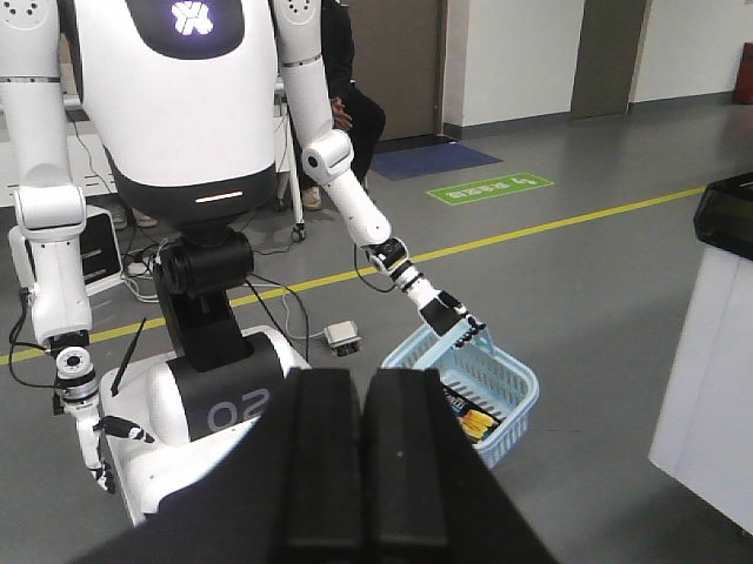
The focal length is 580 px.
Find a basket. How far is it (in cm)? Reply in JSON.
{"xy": [479, 370], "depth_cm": 135.4}
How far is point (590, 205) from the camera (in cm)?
328.4
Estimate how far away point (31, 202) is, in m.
0.887
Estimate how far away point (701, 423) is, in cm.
93.5
